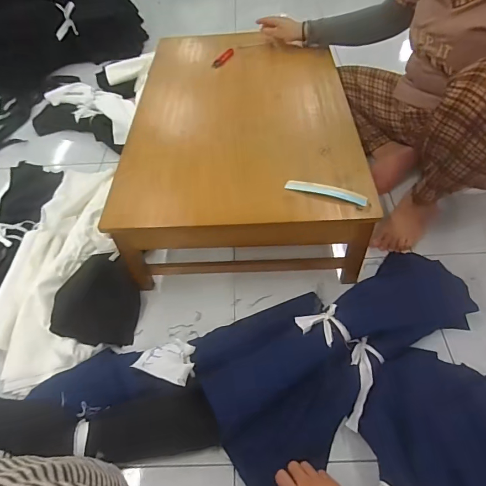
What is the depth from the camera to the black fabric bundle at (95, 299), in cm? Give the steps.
Edge pixels: (95, 254), (95, 346)
Actual size across the view ≈ 19.0 cm
Apparent size = 346 - 254 = 92 px
Focal length ≈ 380 px
Distance from the camera = focal length × actual size / apparent size = 380 × 19.0 / 92 = 78.5 cm
